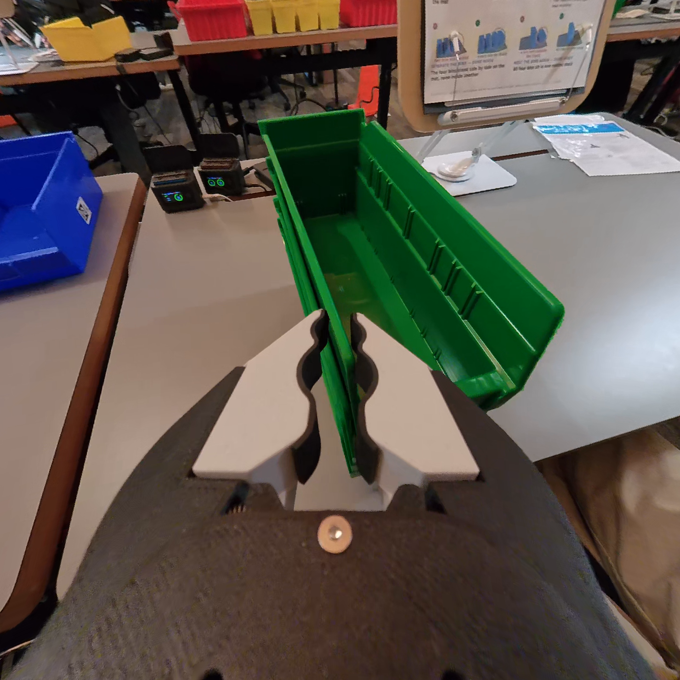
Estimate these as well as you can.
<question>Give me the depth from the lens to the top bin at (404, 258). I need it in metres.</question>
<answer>0.258 metres or so.</answer>
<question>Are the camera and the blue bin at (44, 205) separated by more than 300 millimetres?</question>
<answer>yes</answer>
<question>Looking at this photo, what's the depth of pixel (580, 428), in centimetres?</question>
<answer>29.9 centimetres from the camera.</answer>
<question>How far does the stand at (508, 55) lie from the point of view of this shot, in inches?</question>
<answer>It's about 16.5 inches away.</answer>
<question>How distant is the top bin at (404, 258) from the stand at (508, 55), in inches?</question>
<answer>About 16.7 inches apart.</answer>
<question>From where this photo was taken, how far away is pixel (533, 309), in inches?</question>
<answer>Its depth is about 5.9 inches.</answer>
